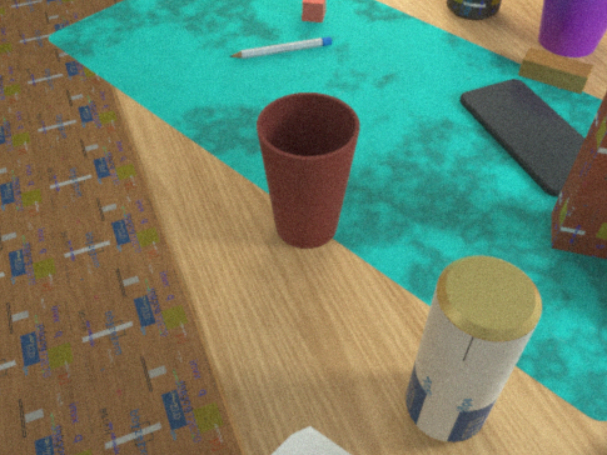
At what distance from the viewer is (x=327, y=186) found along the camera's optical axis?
45.2cm

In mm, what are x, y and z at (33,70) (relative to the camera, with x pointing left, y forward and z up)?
(745, 1698, 433)

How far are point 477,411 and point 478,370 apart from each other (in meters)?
0.053

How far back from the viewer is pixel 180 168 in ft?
1.887

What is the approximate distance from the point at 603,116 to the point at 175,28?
487mm

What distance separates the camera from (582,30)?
66.2 cm

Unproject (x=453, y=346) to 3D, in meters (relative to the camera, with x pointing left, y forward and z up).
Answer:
(-0.078, 0.330, -0.062)

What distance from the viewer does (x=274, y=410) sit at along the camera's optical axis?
1.390 ft

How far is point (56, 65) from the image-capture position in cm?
171.3

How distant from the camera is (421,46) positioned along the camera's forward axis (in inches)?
27.75

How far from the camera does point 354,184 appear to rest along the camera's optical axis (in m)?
0.563

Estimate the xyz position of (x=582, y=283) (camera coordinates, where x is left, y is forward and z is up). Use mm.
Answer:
(-216, 495, -43)

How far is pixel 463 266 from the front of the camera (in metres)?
0.336

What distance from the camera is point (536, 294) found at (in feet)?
1.070

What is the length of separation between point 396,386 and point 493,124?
29.4cm
